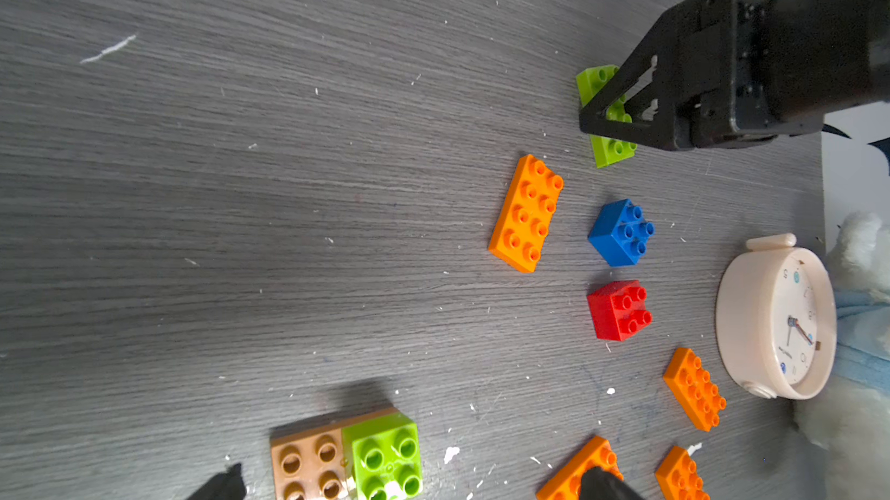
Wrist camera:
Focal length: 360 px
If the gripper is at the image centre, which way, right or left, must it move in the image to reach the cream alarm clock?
Right

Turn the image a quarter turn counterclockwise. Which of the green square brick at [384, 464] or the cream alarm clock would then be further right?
The green square brick

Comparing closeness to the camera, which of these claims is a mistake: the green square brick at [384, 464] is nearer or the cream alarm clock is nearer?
The cream alarm clock is nearer

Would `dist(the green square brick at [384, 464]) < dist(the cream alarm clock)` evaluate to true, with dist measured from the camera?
Yes

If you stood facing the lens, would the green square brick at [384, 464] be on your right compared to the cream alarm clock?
Yes

